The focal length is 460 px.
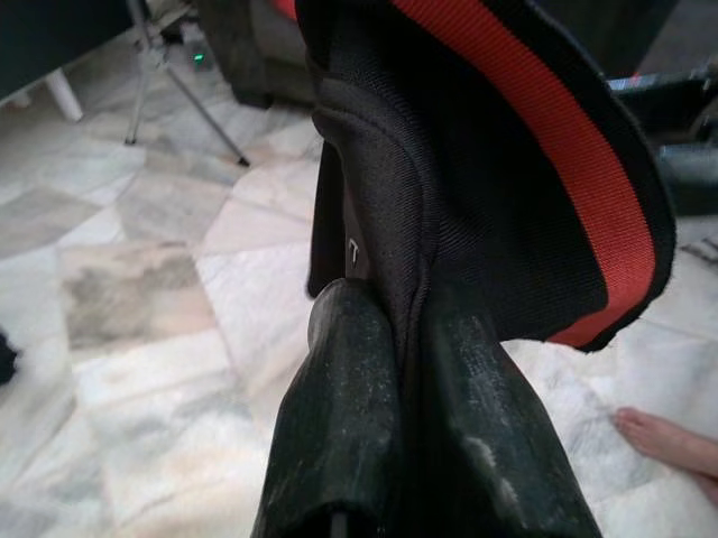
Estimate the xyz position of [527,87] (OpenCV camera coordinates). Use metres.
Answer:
(0.029, -0.031, 0.078)

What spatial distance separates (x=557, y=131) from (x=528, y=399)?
0.05 m

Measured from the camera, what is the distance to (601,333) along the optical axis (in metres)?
0.11

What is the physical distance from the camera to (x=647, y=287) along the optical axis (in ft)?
0.32

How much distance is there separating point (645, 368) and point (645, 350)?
4.8 centimetres

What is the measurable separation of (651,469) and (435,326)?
0.99 meters

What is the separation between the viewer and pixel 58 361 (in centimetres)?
92.3

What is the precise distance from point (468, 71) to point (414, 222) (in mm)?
31

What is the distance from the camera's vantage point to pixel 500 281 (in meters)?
0.10

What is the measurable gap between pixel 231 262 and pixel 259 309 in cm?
16.1

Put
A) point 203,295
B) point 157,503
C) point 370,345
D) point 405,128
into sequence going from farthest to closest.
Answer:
1. point 203,295
2. point 157,503
3. point 405,128
4. point 370,345

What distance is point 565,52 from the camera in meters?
0.07

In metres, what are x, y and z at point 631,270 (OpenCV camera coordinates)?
(0.056, 0.001, 0.094)

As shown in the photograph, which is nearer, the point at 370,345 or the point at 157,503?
the point at 370,345

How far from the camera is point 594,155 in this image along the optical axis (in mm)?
81

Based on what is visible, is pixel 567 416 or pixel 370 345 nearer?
pixel 370 345

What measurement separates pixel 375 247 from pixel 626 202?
4.8 centimetres

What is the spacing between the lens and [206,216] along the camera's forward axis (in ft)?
3.91

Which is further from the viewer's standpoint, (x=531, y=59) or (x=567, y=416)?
(x=567, y=416)

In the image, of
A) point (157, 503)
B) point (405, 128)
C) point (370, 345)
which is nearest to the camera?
point (370, 345)

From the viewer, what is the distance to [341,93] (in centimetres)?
9.5

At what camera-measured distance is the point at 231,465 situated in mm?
802

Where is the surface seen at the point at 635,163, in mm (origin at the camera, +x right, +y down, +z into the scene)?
(48, -18, 79)
